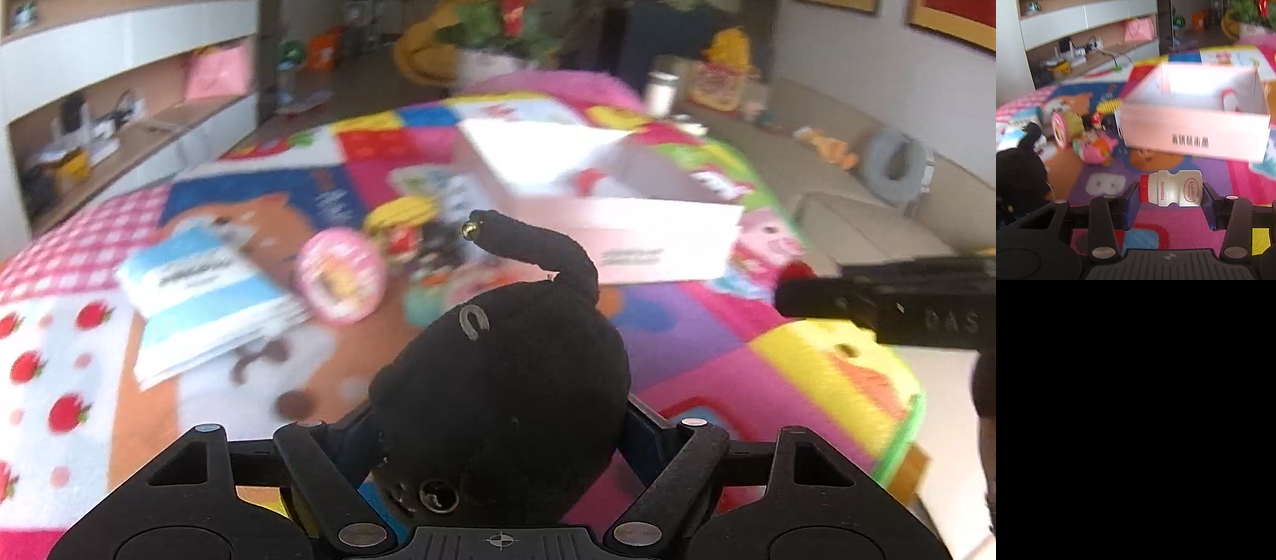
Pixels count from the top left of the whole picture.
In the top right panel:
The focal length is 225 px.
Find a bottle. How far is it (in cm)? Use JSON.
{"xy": [1171, 192], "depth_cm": 12.1}
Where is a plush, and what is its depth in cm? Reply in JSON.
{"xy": [1013, 168], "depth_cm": 17.3}
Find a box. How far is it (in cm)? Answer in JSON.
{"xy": [1196, 135], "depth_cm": 28.2}
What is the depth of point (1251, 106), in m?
0.354
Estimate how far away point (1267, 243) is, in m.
0.183
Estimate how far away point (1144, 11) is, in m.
2.095
